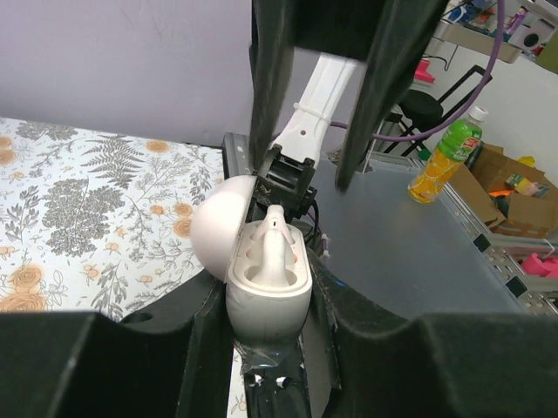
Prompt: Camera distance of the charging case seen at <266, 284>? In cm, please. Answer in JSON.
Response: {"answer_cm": 8.9}

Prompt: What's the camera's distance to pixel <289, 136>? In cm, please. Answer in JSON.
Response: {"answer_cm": 43.6}

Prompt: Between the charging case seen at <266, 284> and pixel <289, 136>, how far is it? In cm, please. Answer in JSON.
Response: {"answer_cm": 36.7}

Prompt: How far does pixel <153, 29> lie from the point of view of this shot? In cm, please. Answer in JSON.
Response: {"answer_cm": 56.9}

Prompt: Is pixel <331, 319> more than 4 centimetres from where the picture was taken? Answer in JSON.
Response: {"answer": true}

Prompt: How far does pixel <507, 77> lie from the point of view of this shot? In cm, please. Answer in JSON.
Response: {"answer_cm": 215.5}

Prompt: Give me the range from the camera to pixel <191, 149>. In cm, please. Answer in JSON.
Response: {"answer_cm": 66.5}

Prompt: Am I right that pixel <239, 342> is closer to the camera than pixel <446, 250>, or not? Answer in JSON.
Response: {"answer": true}

